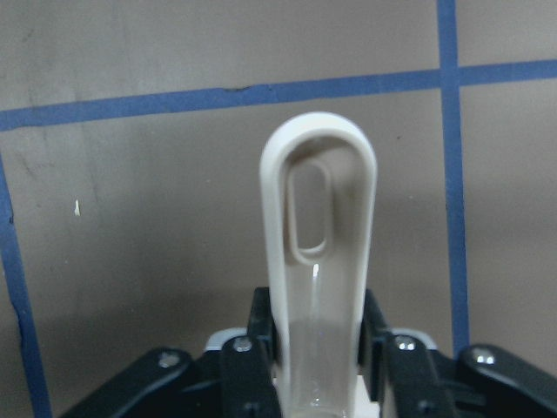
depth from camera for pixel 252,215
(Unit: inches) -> 8.5 in
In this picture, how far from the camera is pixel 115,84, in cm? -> 20.4 cm
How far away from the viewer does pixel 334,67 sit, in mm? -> 208 mm
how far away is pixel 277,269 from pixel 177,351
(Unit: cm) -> 4.1 cm
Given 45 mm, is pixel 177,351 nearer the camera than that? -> no
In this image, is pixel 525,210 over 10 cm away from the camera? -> yes
